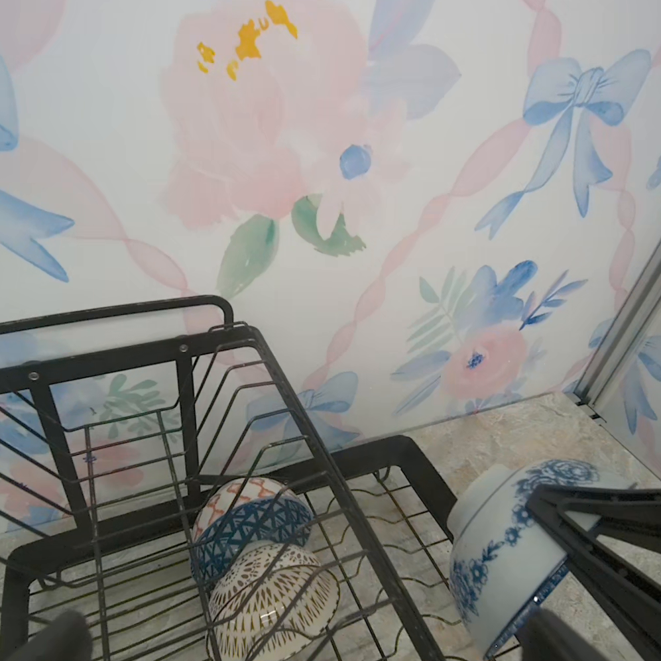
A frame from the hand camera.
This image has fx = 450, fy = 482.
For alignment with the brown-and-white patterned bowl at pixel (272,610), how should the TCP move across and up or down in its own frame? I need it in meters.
left 0.023m / down 0.214m
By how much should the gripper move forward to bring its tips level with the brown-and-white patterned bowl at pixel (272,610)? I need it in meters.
0.170m
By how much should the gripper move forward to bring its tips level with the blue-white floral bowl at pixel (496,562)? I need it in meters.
0.087m
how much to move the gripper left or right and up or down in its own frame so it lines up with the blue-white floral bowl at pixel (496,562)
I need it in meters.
right 0.090m / down 0.077m
